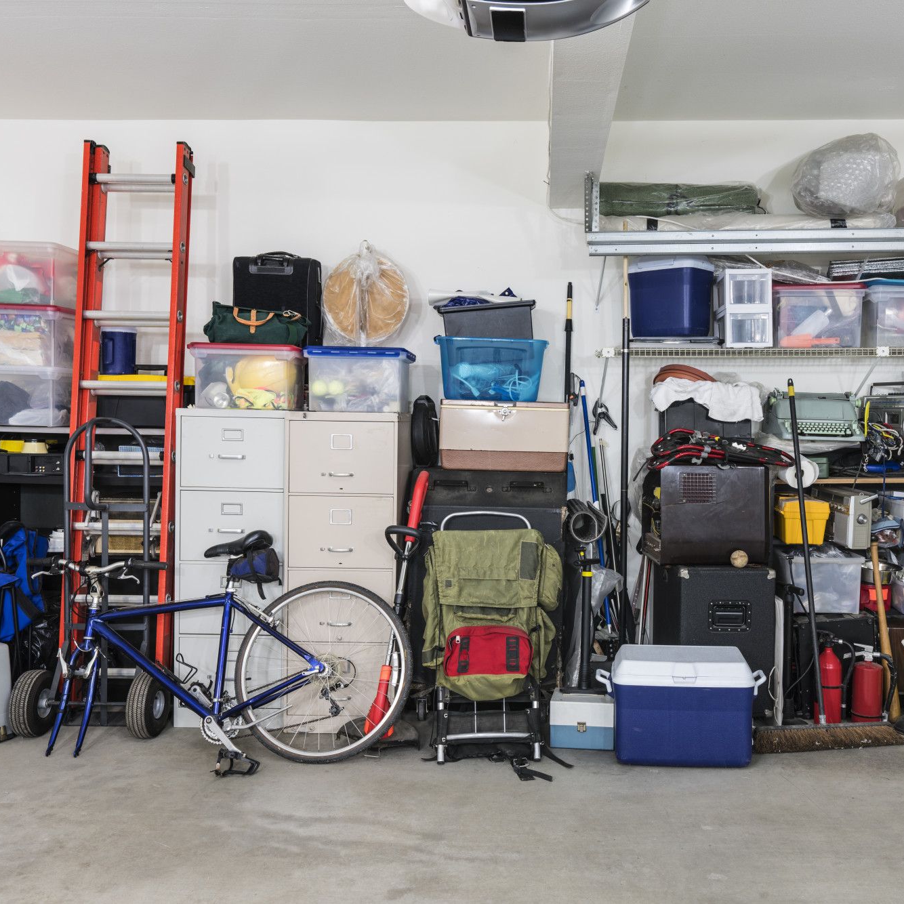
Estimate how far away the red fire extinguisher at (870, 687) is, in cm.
339.3
